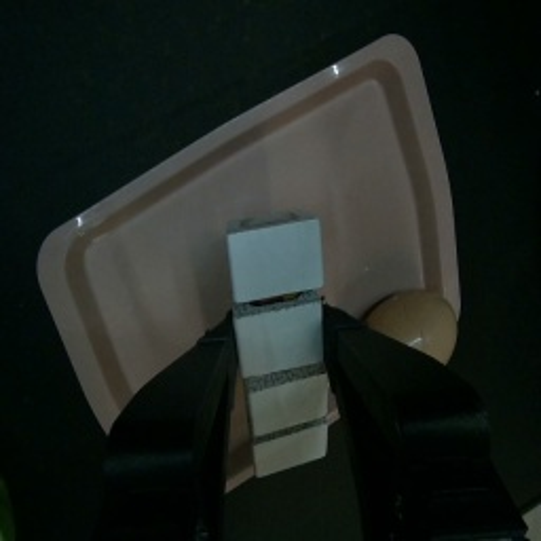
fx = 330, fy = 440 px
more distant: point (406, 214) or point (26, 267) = point (406, 214)
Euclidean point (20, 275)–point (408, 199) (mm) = 221
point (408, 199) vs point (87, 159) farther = point (408, 199)
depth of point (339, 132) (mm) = 187
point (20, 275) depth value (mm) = 171
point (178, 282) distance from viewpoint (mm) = 186
